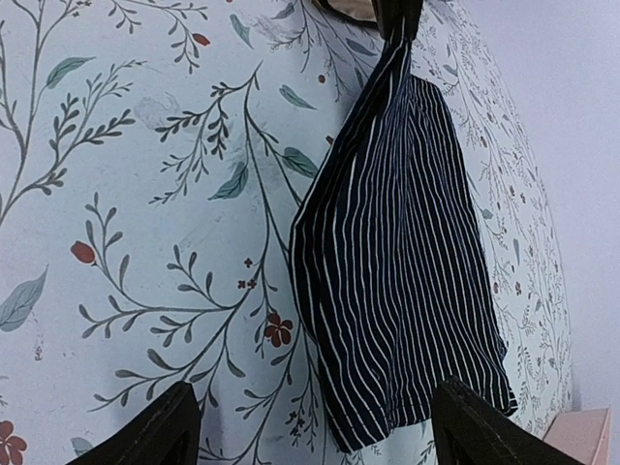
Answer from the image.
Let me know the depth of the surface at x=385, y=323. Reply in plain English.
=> The distance from the camera to the surface at x=385, y=323 is 172 mm.
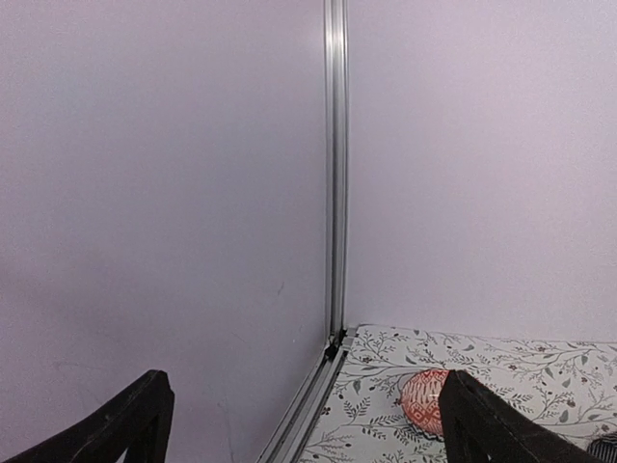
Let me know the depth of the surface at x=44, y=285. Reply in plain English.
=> The distance from the camera to the surface at x=44, y=285 is 130 mm.
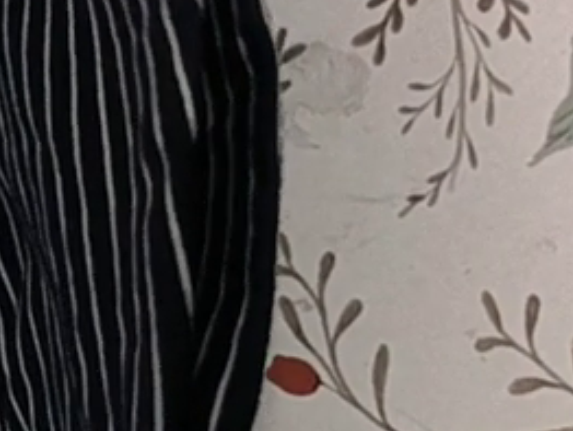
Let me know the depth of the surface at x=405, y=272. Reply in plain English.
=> The distance from the camera to the surface at x=405, y=272 is 144 mm.
